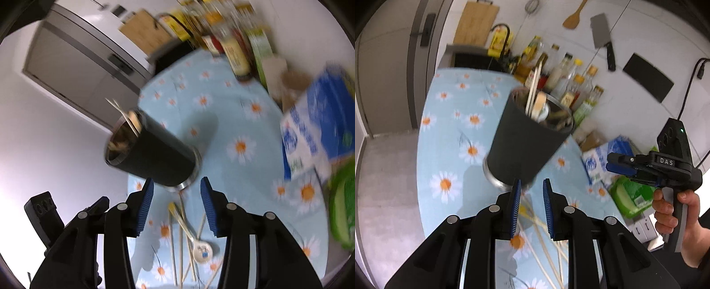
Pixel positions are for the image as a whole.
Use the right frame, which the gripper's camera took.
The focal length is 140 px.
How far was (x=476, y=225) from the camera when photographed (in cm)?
6.1

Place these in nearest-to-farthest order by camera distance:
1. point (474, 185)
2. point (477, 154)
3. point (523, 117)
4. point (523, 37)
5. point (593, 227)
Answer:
point (593, 227)
point (523, 117)
point (474, 185)
point (477, 154)
point (523, 37)

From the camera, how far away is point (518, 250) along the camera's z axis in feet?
0.596

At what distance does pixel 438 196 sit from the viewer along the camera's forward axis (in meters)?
0.185

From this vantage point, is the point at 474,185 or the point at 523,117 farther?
the point at 474,185

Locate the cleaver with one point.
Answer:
[602, 36]

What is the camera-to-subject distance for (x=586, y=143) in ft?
1.435

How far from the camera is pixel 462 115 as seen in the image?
339 millimetres

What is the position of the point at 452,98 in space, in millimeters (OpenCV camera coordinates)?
(-253, -148, 369)

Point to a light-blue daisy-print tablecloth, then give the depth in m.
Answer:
(453, 132), 0.290 m

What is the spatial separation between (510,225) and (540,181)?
239mm

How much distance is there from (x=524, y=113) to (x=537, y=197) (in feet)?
0.617

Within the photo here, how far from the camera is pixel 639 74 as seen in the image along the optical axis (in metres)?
0.301

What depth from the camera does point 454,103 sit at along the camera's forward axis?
35.9cm

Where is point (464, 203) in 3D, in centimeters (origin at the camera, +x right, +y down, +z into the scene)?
(-11.8, 10.0, 20.1)

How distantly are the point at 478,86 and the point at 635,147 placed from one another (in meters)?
0.586

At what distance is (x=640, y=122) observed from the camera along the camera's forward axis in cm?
33.3

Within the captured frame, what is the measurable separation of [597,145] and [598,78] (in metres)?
0.254

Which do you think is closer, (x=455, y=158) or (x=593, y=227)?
(x=593, y=227)

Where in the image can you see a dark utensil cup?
(525, 142)
